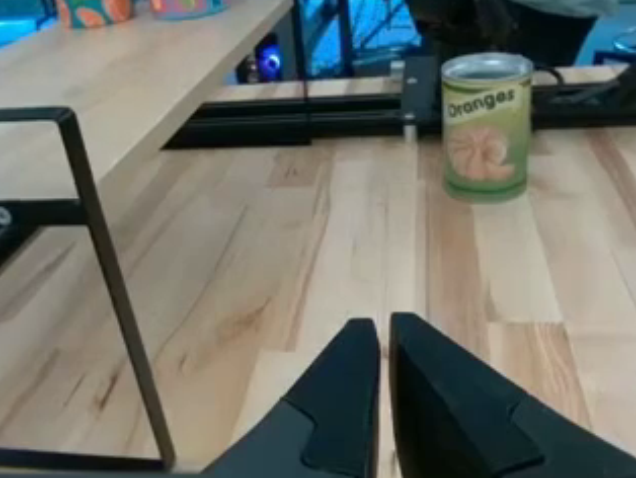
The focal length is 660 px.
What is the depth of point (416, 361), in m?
0.086
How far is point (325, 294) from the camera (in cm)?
42.8
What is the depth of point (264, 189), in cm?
56.8
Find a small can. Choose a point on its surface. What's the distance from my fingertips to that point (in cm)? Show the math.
Where the fingertips would meet: pixel (379, 343), depth: about 11.0 cm
Small can: pixel (485, 77), depth: about 48.1 cm
Forward = object depth - fingertip depth = 48.1 - 11.0 = 37.1 cm
Right of the fingertips: about 11.2 cm
Down from the fingertips: about -13.0 cm
Straight-line distance = sqrt(forward^2 + right^2 + down^2) = sqrt(37.1^2 + 11.2^2 + (-13.0)^2) = 40.9 cm
